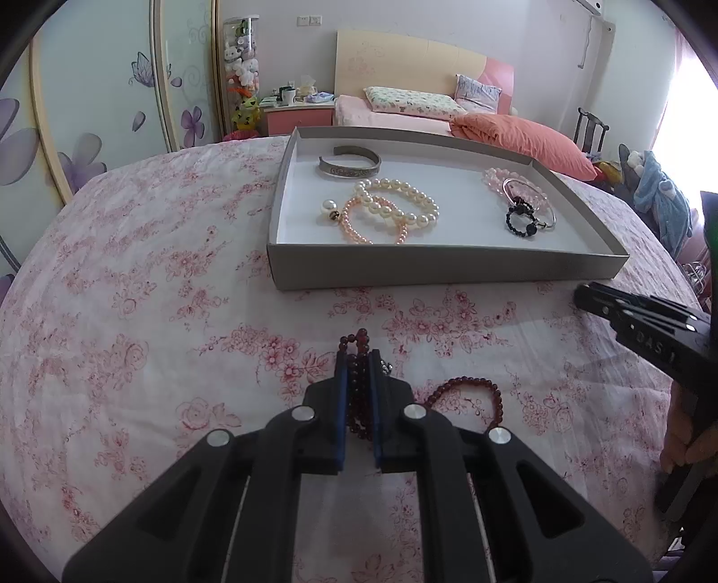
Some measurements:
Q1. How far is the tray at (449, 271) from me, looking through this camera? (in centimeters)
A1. 15.9 centimeters

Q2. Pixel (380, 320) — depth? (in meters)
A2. 0.151 meters

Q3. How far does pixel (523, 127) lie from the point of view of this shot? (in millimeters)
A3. 951 millimeters

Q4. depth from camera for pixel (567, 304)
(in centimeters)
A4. 17.1 centimeters

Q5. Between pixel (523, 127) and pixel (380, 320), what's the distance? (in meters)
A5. 1.362 meters

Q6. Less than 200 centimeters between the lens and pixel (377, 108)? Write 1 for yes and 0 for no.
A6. 1

